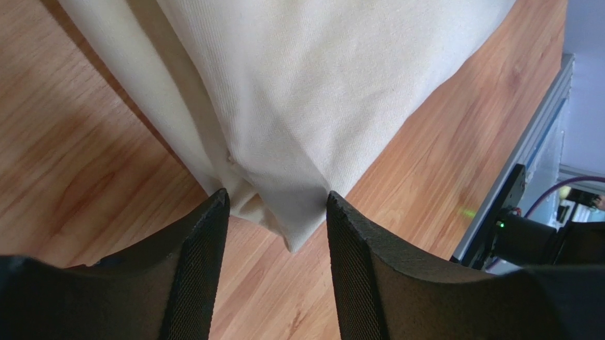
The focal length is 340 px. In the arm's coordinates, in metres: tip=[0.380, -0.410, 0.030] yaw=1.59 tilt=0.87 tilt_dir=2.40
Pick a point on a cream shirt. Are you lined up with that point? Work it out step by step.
Cream shirt: at (314, 67)
Spot straight below the gripper: (275, 199)
Offset right in the image ≈ 0.025 m
Offset up in the image ≈ 0.057 m
Image right, in the arm's axes = (cos(yaw), sin(yaw)) = (cos(1.59), sin(1.59)) = (-0.019, 1.000)
Image up, in the arm's axes = (-sin(yaw), cos(yaw)) = (-1.000, -0.019)
Move = offset right · image right + offset up · image up = 0.025 · (-0.019, 1.000) + 0.057 · (-1.000, -0.019) = (-0.057, 0.024) m
Goal = tip + move = (0.380, -0.410) + (-0.057, 0.024) = (0.323, -0.386) m
Length of the move = √((-0.057)² + 0.024²) = 0.062 m
Lined up (within 0.02 m)? 0.062 ≥ 0.02, so no
